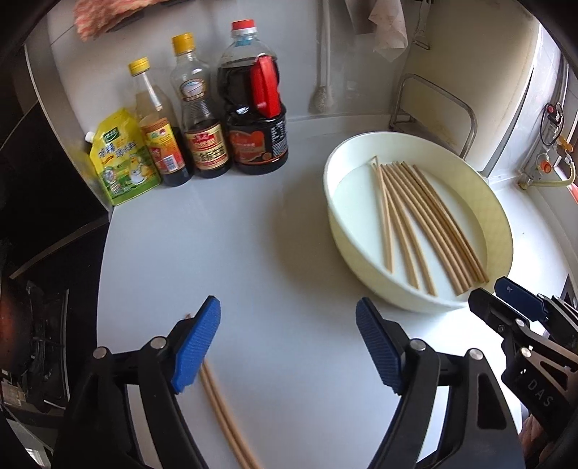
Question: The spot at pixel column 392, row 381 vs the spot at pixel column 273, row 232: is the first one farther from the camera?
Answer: no

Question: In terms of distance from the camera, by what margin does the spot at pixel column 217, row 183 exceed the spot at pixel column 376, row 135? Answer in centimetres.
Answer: Around 6.3 centimetres, I think.

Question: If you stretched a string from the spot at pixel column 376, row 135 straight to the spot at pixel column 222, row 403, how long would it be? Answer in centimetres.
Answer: roughly 42.1 centimetres

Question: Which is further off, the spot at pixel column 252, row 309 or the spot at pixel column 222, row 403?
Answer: The spot at pixel column 252, row 309 is the farther one.

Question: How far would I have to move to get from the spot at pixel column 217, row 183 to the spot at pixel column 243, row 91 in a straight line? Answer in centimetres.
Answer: My estimate is 17.0 centimetres.

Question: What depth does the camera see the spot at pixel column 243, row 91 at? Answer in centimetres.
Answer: It's about 25.2 centimetres away.

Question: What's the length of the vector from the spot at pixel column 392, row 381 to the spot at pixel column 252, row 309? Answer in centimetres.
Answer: approx 20.2 centimetres

